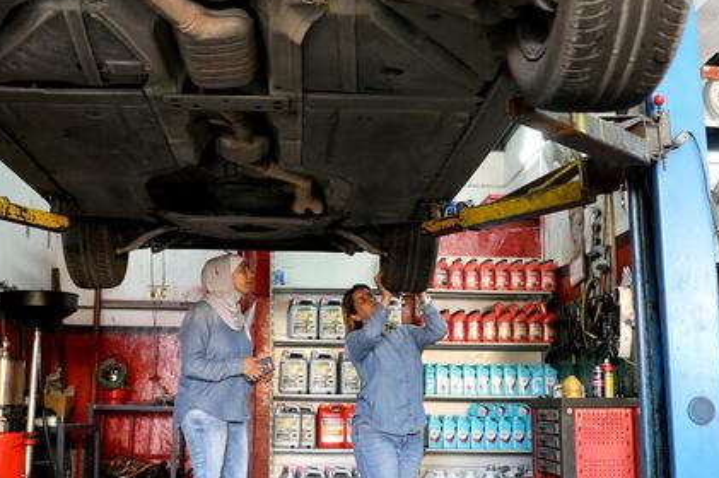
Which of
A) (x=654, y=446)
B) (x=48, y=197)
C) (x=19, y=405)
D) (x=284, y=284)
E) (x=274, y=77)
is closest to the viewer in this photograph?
(x=274, y=77)

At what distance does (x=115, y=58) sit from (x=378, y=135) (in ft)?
2.86

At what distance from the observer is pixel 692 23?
2.91m

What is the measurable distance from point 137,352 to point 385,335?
326cm

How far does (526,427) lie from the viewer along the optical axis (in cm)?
615

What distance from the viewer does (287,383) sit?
6.17 m

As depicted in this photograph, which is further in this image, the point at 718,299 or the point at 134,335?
the point at 134,335

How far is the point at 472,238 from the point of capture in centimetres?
692

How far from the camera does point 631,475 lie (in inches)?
191

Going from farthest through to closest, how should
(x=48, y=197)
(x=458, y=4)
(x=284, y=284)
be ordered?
(x=284, y=284)
(x=48, y=197)
(x=458, y=4)

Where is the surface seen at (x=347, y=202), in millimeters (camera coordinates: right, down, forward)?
(-48, -146, 3476)

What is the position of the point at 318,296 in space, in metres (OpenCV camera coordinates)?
(-0.30, 0.41, 6.40)

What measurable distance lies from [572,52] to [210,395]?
110 inches

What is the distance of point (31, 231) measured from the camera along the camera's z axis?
6745 mm

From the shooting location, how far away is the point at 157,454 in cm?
699

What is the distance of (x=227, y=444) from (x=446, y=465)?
2.50 metres

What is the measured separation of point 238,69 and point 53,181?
139 centimetres

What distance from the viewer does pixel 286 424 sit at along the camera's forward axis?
6.13 m

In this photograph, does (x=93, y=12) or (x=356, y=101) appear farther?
(x=356, y=101)

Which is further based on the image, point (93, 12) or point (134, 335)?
point (134, 335)

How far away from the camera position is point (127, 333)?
7025 mm

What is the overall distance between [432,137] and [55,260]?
17.4 feet

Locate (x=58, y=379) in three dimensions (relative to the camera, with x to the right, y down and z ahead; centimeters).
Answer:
(-213, 100, 623)
